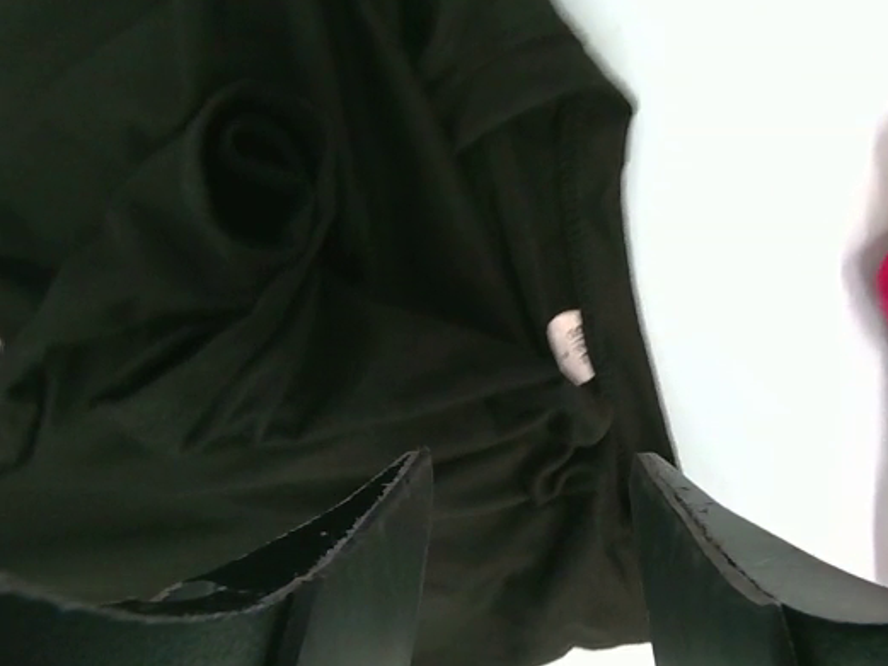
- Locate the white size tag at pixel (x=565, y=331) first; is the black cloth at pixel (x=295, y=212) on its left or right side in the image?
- left
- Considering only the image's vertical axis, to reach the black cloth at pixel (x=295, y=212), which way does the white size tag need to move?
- up
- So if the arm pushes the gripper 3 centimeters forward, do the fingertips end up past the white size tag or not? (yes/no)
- no
